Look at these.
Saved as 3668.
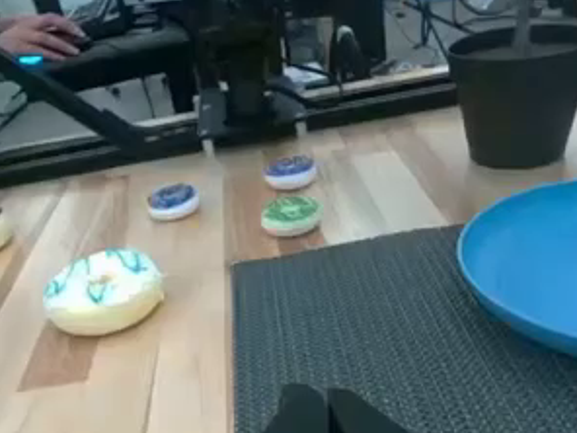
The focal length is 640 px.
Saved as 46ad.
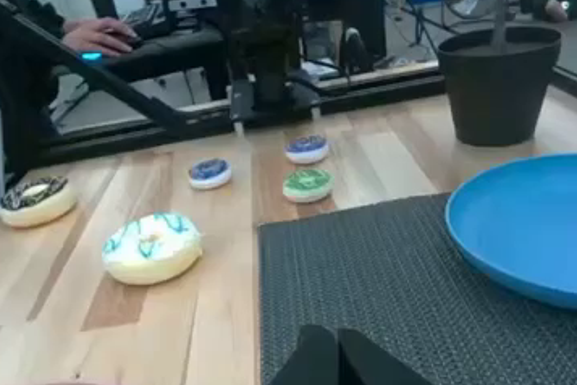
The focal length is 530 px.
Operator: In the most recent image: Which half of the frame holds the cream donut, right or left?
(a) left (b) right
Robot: a
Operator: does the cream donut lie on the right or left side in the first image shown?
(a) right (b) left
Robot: b
